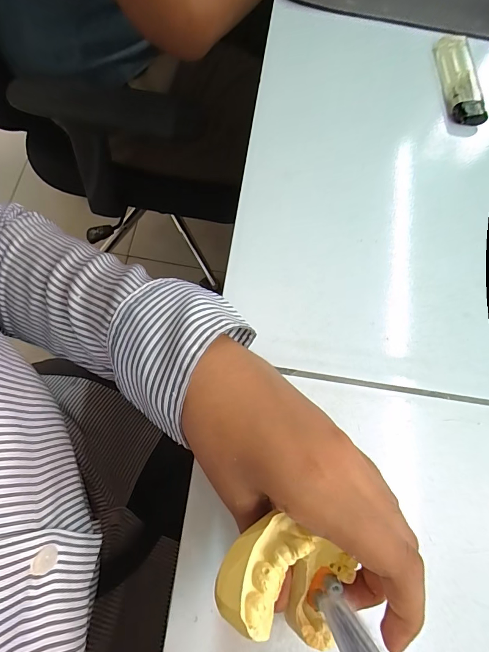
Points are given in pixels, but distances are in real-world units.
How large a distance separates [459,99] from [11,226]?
335 mm

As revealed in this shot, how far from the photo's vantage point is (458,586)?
182mm

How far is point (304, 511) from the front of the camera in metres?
0.131

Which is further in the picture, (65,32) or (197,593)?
(65,32)

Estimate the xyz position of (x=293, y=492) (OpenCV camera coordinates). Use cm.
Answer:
(1.9, 6.4, 13.3)

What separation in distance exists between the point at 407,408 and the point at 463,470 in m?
0.045

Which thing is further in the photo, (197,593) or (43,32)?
(43,32)

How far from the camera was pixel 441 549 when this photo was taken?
0.188 metres

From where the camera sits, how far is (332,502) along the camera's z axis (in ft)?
0.424

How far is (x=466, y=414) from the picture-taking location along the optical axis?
0.211m

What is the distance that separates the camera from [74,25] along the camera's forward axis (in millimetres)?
447

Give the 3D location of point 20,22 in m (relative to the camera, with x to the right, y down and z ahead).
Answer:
(-0.286, -0.386, 0.451)

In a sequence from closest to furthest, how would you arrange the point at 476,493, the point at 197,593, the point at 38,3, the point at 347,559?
1. the point at 347,559
2. the point at 197,593
3. the point at 476,493
4. the point at 38,3

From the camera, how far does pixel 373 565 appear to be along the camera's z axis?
126 mm

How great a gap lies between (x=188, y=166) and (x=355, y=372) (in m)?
0.526

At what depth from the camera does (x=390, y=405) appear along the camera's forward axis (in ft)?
0.689

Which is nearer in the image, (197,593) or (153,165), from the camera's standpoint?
(197,593)

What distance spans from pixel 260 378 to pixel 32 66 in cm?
58.5

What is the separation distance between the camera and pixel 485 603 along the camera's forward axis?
18.1cm

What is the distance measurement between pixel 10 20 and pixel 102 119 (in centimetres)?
17.4

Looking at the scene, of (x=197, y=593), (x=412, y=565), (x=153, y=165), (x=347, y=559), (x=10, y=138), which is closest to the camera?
(x=412, y=565)

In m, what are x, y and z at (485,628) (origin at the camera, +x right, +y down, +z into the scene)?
(0.123, 0.154, 0.178)
